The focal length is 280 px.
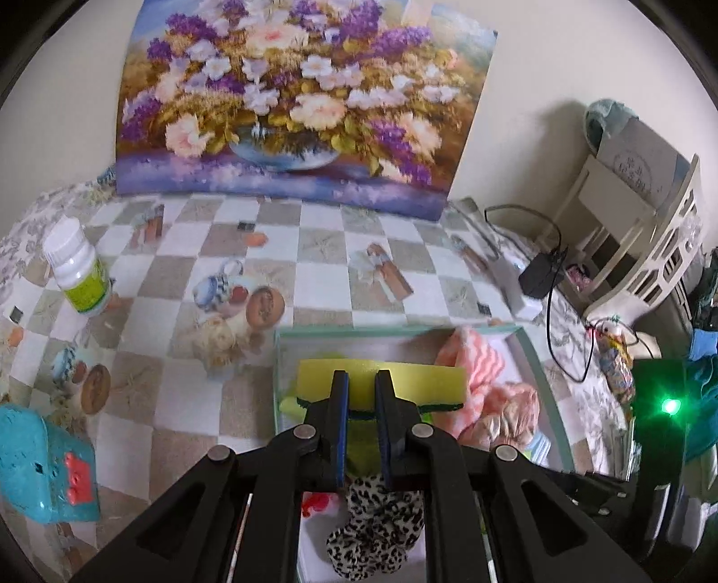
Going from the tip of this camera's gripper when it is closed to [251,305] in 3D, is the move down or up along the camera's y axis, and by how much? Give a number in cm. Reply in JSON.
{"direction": "up", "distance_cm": 3.8}

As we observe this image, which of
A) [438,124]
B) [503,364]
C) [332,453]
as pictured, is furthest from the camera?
[438,124]

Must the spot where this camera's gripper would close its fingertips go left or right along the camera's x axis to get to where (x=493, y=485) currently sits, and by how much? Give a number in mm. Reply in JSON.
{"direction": "right", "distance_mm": 39}

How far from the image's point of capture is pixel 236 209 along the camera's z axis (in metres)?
0.354

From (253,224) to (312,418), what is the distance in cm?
31.6

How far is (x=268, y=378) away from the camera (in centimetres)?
22.6

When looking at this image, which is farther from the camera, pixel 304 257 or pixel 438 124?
pixel 438 124

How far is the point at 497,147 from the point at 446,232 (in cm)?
23.1

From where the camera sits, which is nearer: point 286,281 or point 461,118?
point 286,281

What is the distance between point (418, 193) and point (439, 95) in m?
0.174

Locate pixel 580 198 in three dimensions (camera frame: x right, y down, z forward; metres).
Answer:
(0.536, -0.264, 0.463)

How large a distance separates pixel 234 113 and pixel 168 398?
376 millimetres

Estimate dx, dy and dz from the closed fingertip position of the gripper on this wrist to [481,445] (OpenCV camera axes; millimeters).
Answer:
(103, 79, 61)

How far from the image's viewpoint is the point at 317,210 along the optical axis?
39.3cm

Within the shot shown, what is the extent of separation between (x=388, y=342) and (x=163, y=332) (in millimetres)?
226

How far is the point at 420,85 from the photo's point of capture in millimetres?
305

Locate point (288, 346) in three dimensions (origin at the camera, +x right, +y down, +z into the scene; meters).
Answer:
(-0.063, 0.035, 0.242)

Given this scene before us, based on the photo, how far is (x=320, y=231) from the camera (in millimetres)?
361

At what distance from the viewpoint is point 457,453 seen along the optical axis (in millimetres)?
67

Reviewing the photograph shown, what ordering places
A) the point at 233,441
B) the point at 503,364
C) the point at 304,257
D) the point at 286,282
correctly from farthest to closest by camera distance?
the point at 304,257
the point at 286,282
the point at 503,364
the point at 233,441

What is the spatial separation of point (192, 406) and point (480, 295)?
1.232ft

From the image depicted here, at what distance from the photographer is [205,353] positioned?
0.730 ft

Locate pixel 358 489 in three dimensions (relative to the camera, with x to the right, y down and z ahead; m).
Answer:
(0.001, 0.118, 0.152)

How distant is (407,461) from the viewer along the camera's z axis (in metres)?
0.070

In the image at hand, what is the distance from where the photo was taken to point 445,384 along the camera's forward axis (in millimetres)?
149

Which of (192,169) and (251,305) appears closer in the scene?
(251,305)

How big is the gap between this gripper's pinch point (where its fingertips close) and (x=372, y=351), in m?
0.133
